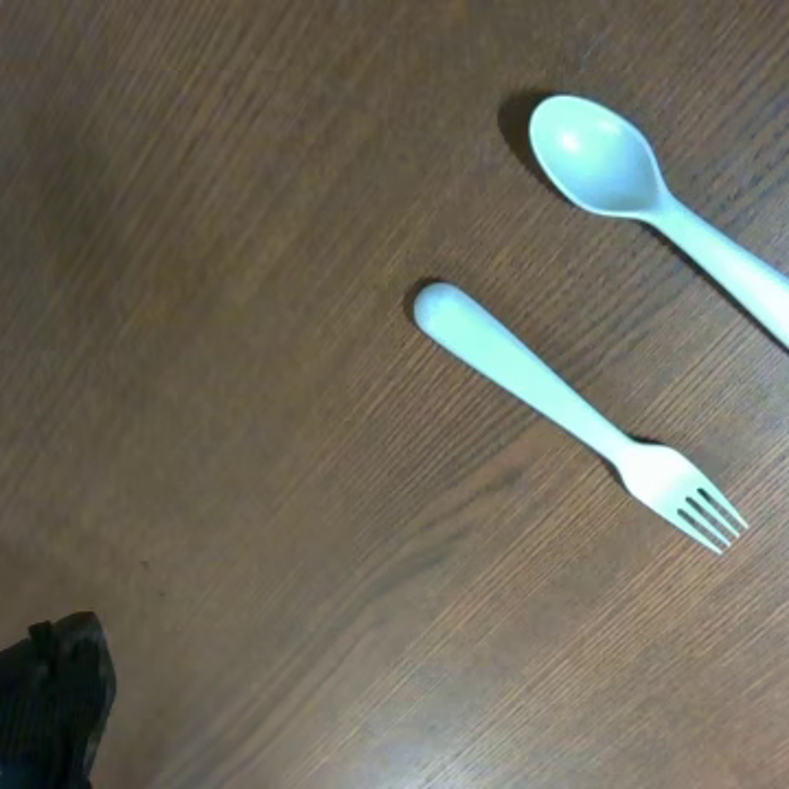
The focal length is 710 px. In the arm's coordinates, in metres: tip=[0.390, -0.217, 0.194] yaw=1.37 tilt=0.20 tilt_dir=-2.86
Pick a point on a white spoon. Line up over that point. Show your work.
White spoon: pixel (592, 150)
Going straight down, the gripper lands at: (501, 360)
Offset right in the picture ≈ 0.032 m
Offset up in the picture ≈ 0.079 m
Picture right, in the arm's axes = (cos(yaw), sin(yaw)) = (cos(1.37), sin(1.37)) = (0.199, 0.980)
Picture up, in the arm's axes = (-sin(yaw), cos(yaw)) = (-0.980, 0.199)
Move = offset right × picture right + offset up × picture up = 0.032 × (0.199, 0.980) + 0.079 × (-0.980, 0.199) = (-0.071, 0.047) m
Target = tip + move = (0.390, -0.217) + (-0.071, 0.047) = (0.319, -0.170) m
Distance to move = √((-0.071)² + 0.047²) = 0.085 m
Lined up before moving (within 0.02 m)? 0.085 ≥ 0.02, so no
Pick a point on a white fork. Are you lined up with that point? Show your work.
White fork: pixel (660, 474)
Going straight down, the gripper lands at: (501, 360)
Offset right in the picture ≈ 0.066 m
Offset up in the picture ≈ -0.047 m
Picture right, in the arm's axes = (cos(yaw), sin(yaw)) = (cos(1.37), sin(1.37)) = (0.199, 0.980)
Picture up, in the arm's axes = (-sin(yaw), cos(yaw)) = (-0.980, 0.199)
Move = offset right × picture right + offset up × picture up = 0.066 × (0.199, 0.980) + (-0.047) × (-0.980, 0.199) = (0.059, 0.055) m
Target = tip + move = (0.390, -0.217) + (0.059, 0.055) = (0.449, -0.162) m
Distance to move = √(0.059² + 0.055²) = 0.081 m
Lined up (within 0.02 m)? 0.081 ≥ 0.02, so no
